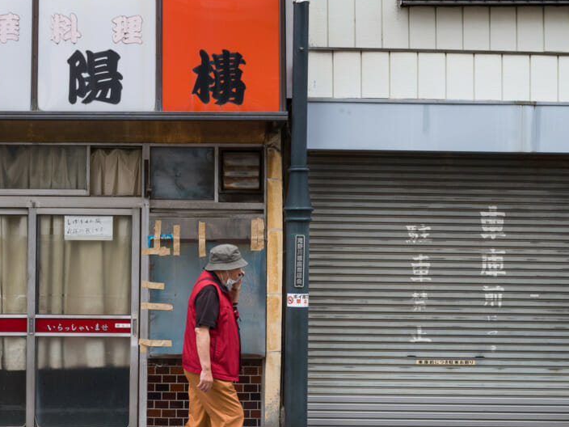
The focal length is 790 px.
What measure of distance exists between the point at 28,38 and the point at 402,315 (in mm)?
4479

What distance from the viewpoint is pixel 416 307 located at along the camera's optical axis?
800 cm

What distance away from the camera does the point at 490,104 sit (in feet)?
25.5

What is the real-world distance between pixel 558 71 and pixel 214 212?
3645mm

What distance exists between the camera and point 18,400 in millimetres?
7487

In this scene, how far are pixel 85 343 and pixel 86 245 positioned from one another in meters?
0.96

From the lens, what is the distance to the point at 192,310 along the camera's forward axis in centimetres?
595

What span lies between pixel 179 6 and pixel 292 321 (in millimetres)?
3000

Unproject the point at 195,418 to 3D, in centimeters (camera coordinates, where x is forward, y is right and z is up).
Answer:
(601, -69, -157)

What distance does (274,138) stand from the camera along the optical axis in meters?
7.65

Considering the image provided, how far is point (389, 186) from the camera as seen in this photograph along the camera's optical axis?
315 inches

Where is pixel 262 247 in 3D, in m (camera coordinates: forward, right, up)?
(7.64, -0.22, -0.33)

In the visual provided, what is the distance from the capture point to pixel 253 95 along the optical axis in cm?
710

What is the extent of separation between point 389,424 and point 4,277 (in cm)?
407

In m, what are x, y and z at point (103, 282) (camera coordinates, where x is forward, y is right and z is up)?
(7.66, -1.79, -0.68)

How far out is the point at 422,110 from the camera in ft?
25.3

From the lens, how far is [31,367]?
24.5 ft

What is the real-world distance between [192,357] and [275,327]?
5.93 feet
